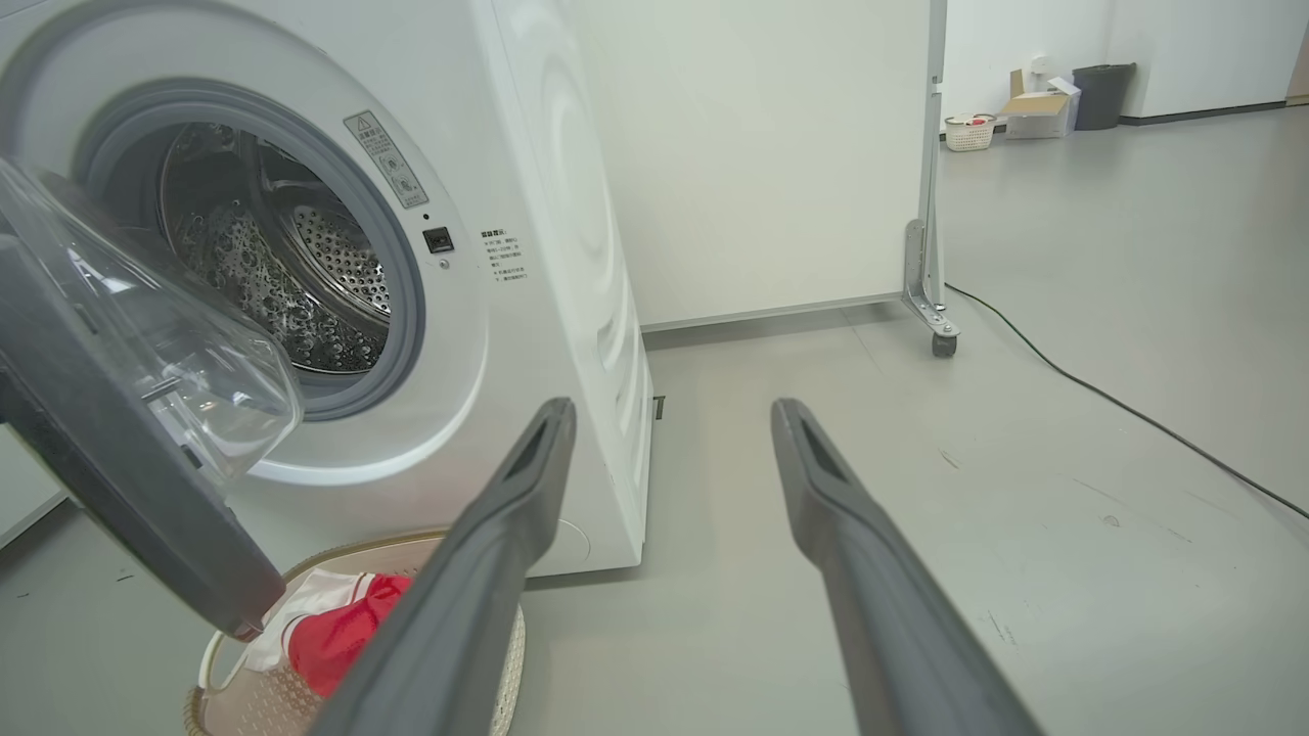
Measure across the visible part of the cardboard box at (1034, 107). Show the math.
Actual size ≈ 31.6 cm
Edge pixels: (1009, 103), (1076, 116)
Size in pixels = sqrt((1076 - 1009)^2 + (116 - 103)^2) = 68 px
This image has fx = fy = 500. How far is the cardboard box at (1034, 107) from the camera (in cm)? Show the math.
Depth = focal length * actual size / size in pixels = 500 * 31.6 / 68 = 232.4 cm
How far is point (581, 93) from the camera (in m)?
0.679
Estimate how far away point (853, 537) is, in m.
0.073
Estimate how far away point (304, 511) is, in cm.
60.4
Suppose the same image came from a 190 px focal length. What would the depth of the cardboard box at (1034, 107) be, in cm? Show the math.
Depth = focal length * actual size / size in pixels = 190 * 31.6 / 68 = 88.3 cm
